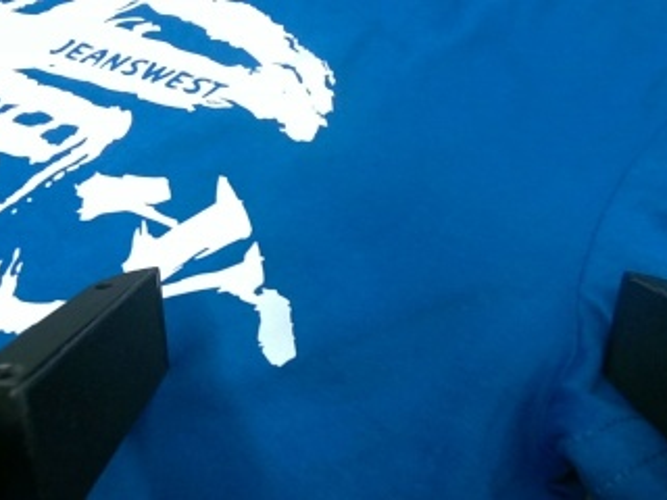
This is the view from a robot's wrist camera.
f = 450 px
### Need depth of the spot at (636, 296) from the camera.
7.5 centimeters

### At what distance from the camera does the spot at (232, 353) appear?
8.5 centimeters

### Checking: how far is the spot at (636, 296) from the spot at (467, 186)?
4.7 centimeters

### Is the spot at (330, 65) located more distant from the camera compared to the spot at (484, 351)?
Yes

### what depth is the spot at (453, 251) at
9.1 centimeters

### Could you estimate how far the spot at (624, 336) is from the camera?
7.8 centimeters

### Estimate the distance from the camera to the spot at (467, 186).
11.2 centimeters

